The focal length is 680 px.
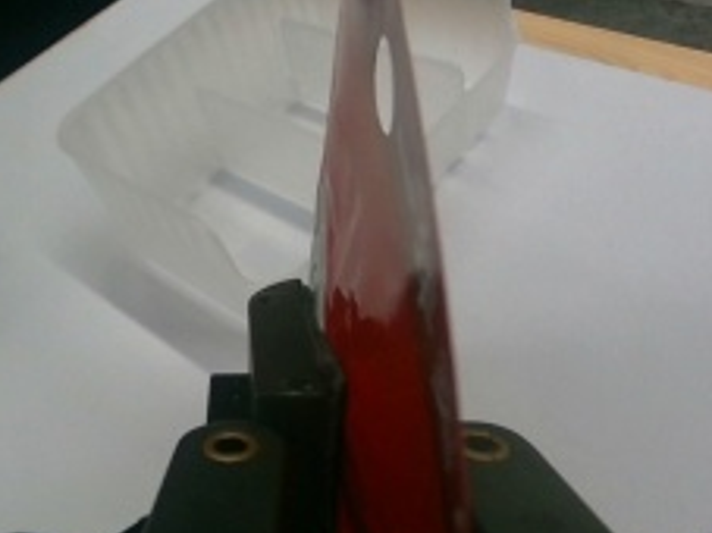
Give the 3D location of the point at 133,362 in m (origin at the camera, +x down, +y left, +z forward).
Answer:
(0.050, 0.116, 0.342)

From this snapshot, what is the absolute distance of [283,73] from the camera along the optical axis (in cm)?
44.5

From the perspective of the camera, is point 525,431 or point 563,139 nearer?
point 525,431

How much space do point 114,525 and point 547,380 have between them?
20.2 centimetres

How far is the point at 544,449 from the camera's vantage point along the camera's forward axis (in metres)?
0.291

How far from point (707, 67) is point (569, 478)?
305 millimetres

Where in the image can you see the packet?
(381, 311)

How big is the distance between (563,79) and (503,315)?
0.181m

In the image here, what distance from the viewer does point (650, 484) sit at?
0.916 ft

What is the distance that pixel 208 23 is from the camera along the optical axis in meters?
0.383

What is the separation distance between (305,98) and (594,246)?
20.4 centimetres

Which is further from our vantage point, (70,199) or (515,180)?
(70,199)

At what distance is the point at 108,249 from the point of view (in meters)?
0.397

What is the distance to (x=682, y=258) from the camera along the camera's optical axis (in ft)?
1.143

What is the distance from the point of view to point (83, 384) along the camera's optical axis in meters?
0.337

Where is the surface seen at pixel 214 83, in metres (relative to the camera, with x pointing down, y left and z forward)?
(-0.109, 0.085, 0.402)

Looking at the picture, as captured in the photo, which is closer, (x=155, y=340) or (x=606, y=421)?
(x=606, y=421)

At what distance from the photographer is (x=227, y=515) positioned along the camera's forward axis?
6.1 cm
